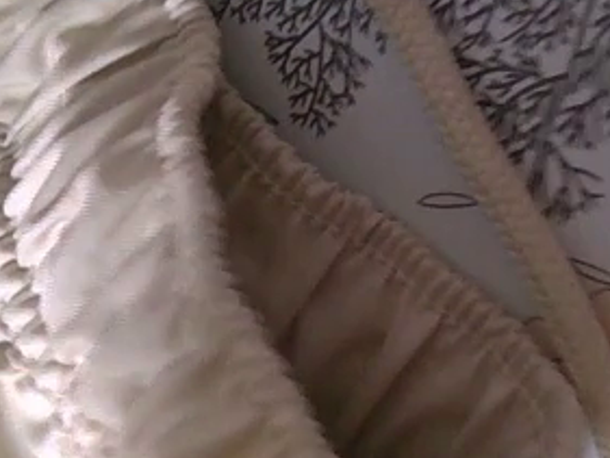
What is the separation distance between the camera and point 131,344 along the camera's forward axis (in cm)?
10.4

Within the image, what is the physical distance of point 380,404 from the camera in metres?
0.103

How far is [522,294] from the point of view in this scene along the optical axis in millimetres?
95

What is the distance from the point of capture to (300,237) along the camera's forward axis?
10.7 cm

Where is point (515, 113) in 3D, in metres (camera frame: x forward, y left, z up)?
(0.090, -0.023, 0.012)

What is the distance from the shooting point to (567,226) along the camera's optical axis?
0.090m

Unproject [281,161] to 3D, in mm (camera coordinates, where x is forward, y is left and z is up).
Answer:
(108, 3, 8)

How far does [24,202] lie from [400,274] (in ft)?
0.174

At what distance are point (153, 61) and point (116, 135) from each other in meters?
0.010

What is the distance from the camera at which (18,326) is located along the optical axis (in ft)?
0.408

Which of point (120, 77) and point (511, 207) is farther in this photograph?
point (120, 77)

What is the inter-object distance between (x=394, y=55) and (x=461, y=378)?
38mm

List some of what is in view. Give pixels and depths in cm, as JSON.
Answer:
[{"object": "drawstring", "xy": [417, 51], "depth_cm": 9.4}]

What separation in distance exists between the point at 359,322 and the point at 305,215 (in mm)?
15

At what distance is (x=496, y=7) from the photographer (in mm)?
88

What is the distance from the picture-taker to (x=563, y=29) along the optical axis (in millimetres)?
85
